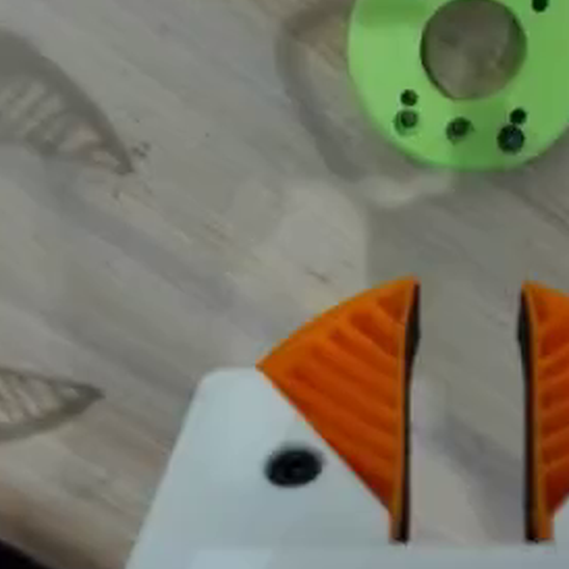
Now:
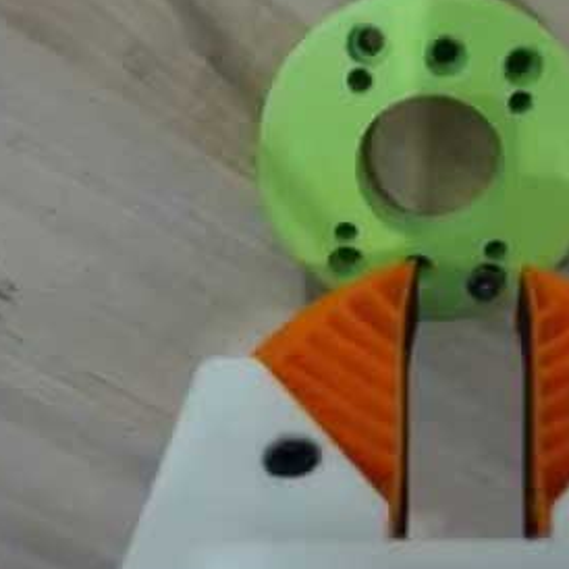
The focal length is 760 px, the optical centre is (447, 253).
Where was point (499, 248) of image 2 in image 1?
[521, 114]
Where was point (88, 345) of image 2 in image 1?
[200, 197]
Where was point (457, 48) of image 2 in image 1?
out of view
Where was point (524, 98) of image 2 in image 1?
[543, 0]
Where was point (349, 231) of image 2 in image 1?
[412, 97]
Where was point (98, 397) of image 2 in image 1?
[204, 241]
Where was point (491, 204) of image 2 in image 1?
[516, 81]
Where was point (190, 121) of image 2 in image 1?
[294, 19]
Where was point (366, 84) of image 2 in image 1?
out of view
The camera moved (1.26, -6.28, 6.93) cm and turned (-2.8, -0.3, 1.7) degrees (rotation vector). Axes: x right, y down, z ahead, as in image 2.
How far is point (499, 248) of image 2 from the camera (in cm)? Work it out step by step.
Same point in image 1: (521, 114)
Lens distortion: small
With the camera's turn undone = (521, 114) rotated by (2.8, 0.3, -1.7) degrees = (521, 73)
Disparity in y = 73 - 248 = -175 px
Pixels from centre = 73 - 253 = -180 px
Depth = (focal length * move down - pixels from centre * move ahead) / disparity = (760 * (-6.28) - (-180) * 6.93) / (-175) = (-4772.8 - (-1247.4)) / (-175) = -3525.4 / (-175) = 20.1 cm
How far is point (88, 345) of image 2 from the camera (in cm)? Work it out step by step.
Same point in image 1: (200, 197)
Lens distortion: small
With the camera's turn undone = (200, 197) rotated by (2.8, 0.3, -1.7) degrees = (201, 167)
Disparity in y = 167 - 345 = -178 px
Pixels from centre = 167 - 253 = -86 px
Depth = (focal length * move down - pixels from centre * move ahead) / disparity = (760 * (-6.28) - (-86) * 6.93) / (-178) = (-4772.8 - (-595.98)) / (-178) = -4176.82 / (-178) = 23.5 cm
